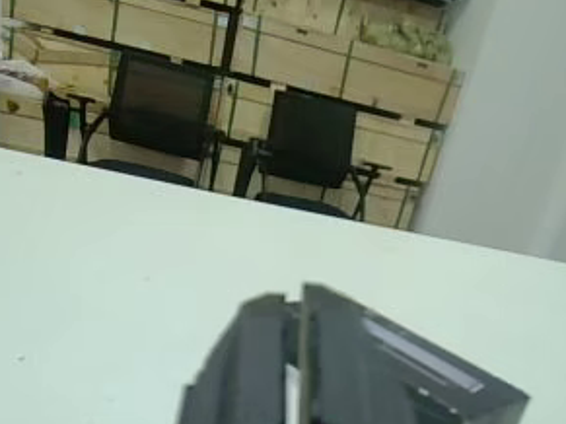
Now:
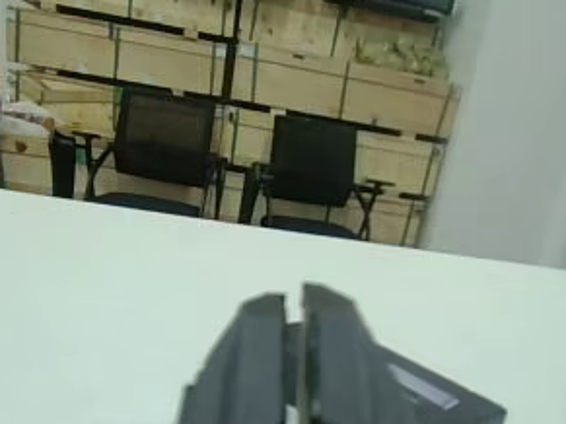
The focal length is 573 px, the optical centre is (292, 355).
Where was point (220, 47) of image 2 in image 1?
[222, 16]
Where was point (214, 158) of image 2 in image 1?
[211, 130]
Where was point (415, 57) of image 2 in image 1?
[419, 40]
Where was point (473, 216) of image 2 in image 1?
[467, 206]
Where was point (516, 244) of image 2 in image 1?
[508, 236]
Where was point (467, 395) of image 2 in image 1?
[492, 380]
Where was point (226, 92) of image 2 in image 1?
[226, 63]
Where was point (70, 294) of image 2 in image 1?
[83, 257]
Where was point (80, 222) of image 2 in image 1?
[79, 188]
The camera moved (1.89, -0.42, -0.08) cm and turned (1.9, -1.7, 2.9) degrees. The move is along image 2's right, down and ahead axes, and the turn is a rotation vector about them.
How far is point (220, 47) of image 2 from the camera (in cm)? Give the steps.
Same point in image 1: (222, 16)
Lens distortion: small
Without the rotation = (222, 16) rotated by (-1.9, 1.7, -2.9) degrees = (224, 46)
Shift in x = 224 - 220 = 4 px, too small to triangulate
Depth ≈ 282.3 cm
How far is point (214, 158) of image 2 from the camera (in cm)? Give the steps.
Same point in image 1: (211, 130)
Lens distortion: small
Without the rotation = (211, 130) rotated by (-1.9, 1.7, -2.9) degrees = (219, 156)
Shift in x = 219 - 214 = 5 px, too small to triangulate
Depth ≈ 274.7 cm
